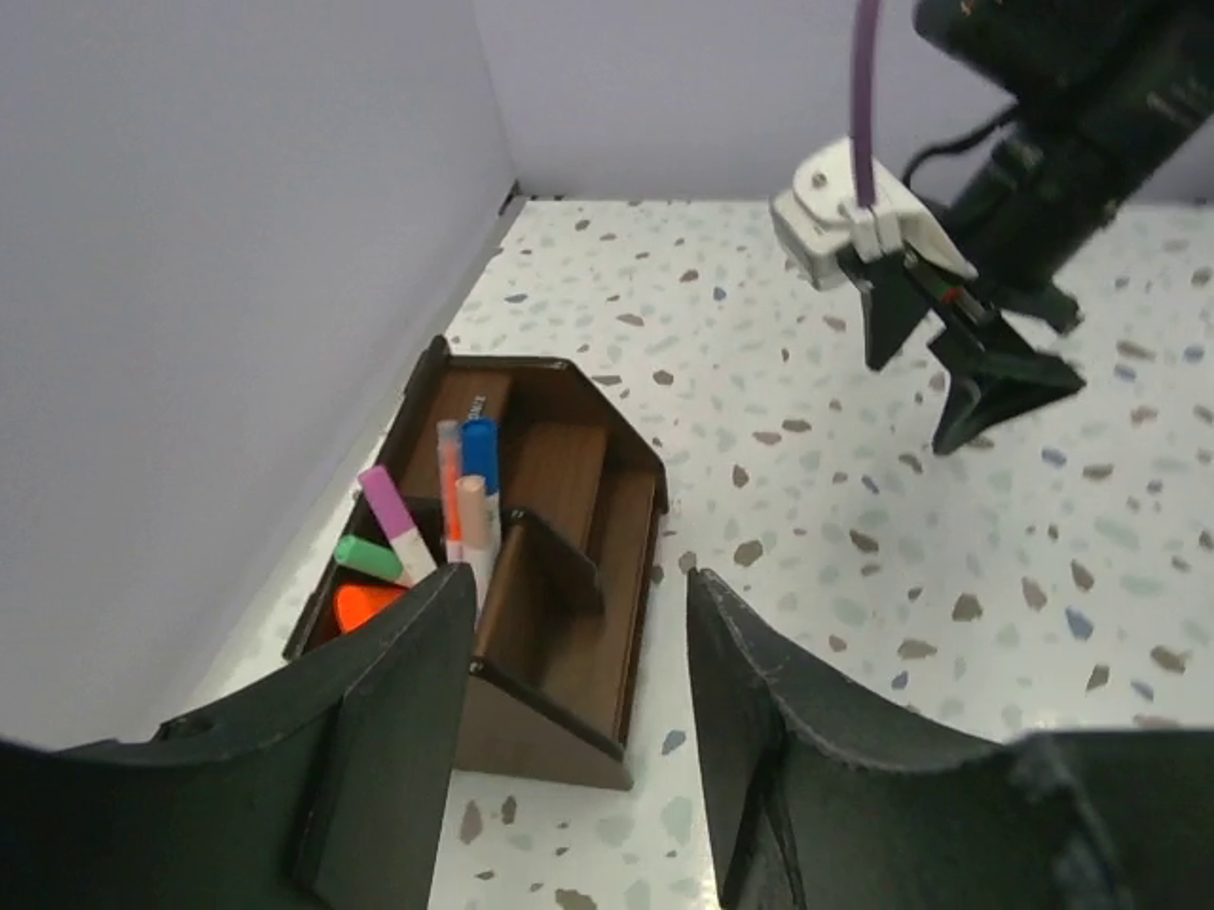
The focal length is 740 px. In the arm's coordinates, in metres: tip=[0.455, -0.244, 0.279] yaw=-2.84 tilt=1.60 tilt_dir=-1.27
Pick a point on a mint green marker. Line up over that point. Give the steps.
Mint green marker: pixel (355, 554)
Where the gripper would land: (690, 902)
Offset right in the picture ≈ -0.121 m
Offset up in the picture ≈ 0.102 m
Picture right, in the arm's axes = (cos(yaw), sin(yaw)) = (cos(-2.84), sin(-2.84)) = (-0.955, -0.297)
Picture up, in the arm's axes = (-sin(yaw), cos(yaw)) = (0.297, -0.955)
Move = offset right * picture right + offset up * picture up = -0.121 * (-0.955, -0.297) + 0.102 * (0.297, -0.955) = (0.146, -0.061) m
Goal = tip + move = (0.455, -0.244) + (0.146, -0.061) = (0.601, -0.305) m
Distance to move = sqrt(0.146^2 + (-0.061)^2) = 0.158 m
Lined up before the move (within 0.02 m)? 0.158 >= 0.02, so no
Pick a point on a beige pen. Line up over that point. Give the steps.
Beige pen: pixel (469, 491)
Where the gripper would land: (690, 902)
Offset right in the picture ≈ -0.069 m
Offset up in the picture ≈ 0.117 m
Picture right, in the arm's axes = (cos(yaw), sin(yaw)) = (cos(-2.84), sin(-2.84)) = (-0.955, -0.297)
Picture up, in the arm's axes = (-sin(yaw), cos(yaw)) = (0.297, -0.955)
Move = offset right * picture right + offset up * picture up = -0.069 * (-0.955, -0.297) + 0.117 * (0.297, -0.955) = (0.101, -0.091) m
Goal = tip + move = (0.455, -0.244) + (0.101, -0.091) = (0.556, -0.335) m
Distance to move = sqrt(0.101^2 + (-0.091)^2) = 0.136 m
Lined up before the move (within 0.02 m)? 0.136 >= 0.02, so no
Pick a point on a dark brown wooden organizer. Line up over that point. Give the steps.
Dark brown wooden organizer: pixel (583, 482)
Where the gripper would land: (690, 902)
Offset right in the picture ≈ -0.037 m
Offset up in the picture ≈ 0.183 m
Picture right, in the arm's axes = (cos(yaw), sin(yaw)) = (cos(-2.84), sin(-2.84)) = (-0.955, -0.297)
Picture up, in the arm's axes = (-sin(yaw), cos(yaw)) = (0.297, -0.955)
Move = offset right * picture right + offset up * picture up = -0.037 * (-0.955, -0.297) + 0.183 * (0.297, -0.955) = (0.090, -0.164) m
Goal = tip + move = (0.455, -0.244) + (0.090, -0.164) = (0.545, -0.408) m
Distance to move = sqrt(0.090^2 + (-0.164)^2) = 0.187 m
Lined up before the move (within 0.02 m)? 0.187 >= 0.02, so no
